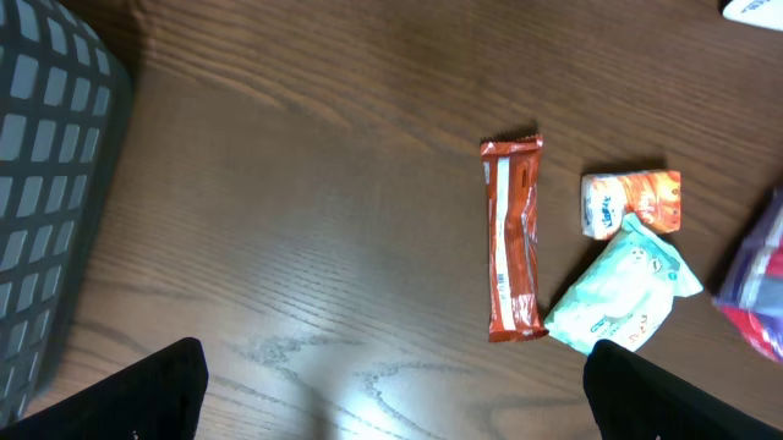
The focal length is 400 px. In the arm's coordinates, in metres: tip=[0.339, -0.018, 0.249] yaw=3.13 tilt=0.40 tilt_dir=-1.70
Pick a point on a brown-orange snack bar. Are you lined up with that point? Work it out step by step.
Brown-orange snack bar: at (512, 158)
Spot straight below the gripper: (378, 240)
Error right in the image ≈ 0.115 m
Error up in the image ≈ 0.073 m
Image right, in the arm's axes = (cos(yaw), sin(yaw)) = (cos(3.13), sin(3.13)) = (-1.000, 0.012)
Image up, in the arm's axes = (-sin(yaw), cos(yaw)) = (-0.012, -1.000)
Move = error right · image right + error up · image up = 0.115 · (-1.000, 0.012) + 0.073 · (-0.012, -1.000) = (-0.116, -0.072) m
New position = tip + move = (0.339, -0.018) + (-0.116, -0.072) = (0.223, -0.090) m
Length of the move = √((-0.116)² + (-0.072)²) = 0.137 m
Lined up (within 0.02 m)? 0.137 ≥ 0.02, so no
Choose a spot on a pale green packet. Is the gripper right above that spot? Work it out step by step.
Pale green packet: at (613, 307)
Spot straight below the gripper: (378, 240)
Error right in the image ≈ 0.194 m
Error up in the image ≈ -0.050 m
Image right, in the arm's axes = (cos(yaw), sin(yaw)) = (cos(3.13), sin(3.13)) = (-1.000, 0.012)
Image up, in the arm's axes = (-sin(yaw), cos(yaw)) = (-0.012, -1.000)
Move = error right · image right + error up · image up = 0.194 · (-1.000, 0.012) + (-0.050) · (-0.012, -1.000) = (-0.193, 0.052) m
New position = tip + move = (0.339, -0.018) + (-0.193, 0.052) = (0.146, 0.034) m
Length of the move = √((-0.193)² + 0.052²) = 0.200 m
Lined up (within 0.02 m)? 0.200 ≥ 0.02, so no
